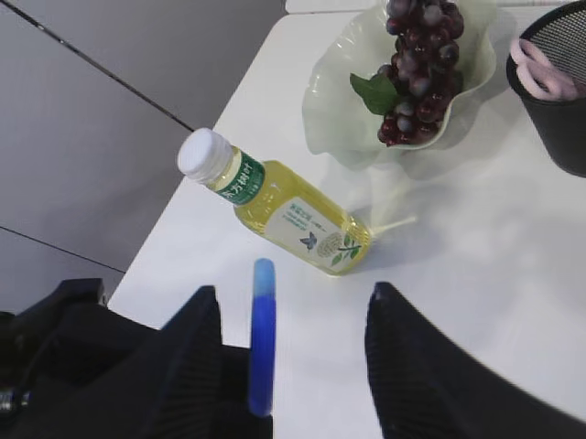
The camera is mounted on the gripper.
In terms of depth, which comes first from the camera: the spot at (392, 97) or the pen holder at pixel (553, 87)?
the pen holder at pixel (553, 87)
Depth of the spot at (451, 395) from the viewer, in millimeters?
70 millimeters
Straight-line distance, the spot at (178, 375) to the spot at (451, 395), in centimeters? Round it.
5 centimeters
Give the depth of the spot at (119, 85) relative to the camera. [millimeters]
1022 millimeters
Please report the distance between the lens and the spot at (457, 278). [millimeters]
382 millimeters
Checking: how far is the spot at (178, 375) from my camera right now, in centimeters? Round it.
8 centimeters
